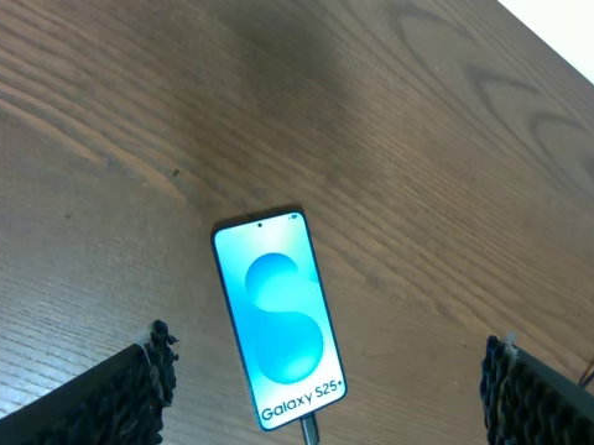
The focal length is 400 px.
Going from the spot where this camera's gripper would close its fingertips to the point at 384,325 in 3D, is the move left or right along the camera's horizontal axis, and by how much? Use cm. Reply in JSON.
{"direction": "right", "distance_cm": 6.9}

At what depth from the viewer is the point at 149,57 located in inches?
11.81

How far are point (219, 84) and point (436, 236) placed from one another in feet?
0.764

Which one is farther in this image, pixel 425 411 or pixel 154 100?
pixel 425 411

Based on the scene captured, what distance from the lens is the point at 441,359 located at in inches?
14.33

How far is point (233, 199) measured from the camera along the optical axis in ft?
1.024

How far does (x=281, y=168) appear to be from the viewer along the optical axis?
1.073 feet

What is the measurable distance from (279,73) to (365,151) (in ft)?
0.323

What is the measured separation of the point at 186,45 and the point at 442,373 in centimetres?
35.6

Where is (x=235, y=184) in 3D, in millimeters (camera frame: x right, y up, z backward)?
(-46, 29, -314)

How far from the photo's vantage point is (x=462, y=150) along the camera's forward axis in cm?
39.2

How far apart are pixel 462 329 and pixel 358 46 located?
283 mm

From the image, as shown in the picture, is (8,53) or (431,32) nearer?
(8,53)

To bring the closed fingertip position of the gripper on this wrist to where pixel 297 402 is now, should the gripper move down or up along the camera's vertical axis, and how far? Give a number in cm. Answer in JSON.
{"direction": "down", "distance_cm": 10.3}

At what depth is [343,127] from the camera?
0.349 m

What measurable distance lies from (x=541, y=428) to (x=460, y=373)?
13.07 inches

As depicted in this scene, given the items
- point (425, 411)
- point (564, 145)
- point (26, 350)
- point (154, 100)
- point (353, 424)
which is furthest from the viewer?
point (564, 145)

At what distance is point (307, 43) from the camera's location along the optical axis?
34.3 cm

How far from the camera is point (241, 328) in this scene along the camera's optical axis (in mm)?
298

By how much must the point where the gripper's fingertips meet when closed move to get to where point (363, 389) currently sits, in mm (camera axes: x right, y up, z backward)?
(49, -108, -241)

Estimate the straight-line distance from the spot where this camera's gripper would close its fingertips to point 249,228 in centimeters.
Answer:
21.6

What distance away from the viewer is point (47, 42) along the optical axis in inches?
11.01

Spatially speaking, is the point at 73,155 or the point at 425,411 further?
the point at 425,411

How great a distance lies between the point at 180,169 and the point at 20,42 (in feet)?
0.411

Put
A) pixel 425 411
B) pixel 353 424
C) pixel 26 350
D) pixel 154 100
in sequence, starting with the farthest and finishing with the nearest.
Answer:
pixel 425 411, pixel 353 424, pixel 154 100, pixel 26 350

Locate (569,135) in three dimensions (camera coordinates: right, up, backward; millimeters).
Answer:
(325, 104, -450)

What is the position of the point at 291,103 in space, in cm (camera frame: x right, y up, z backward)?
(-0.4, 9.9, -33.4)
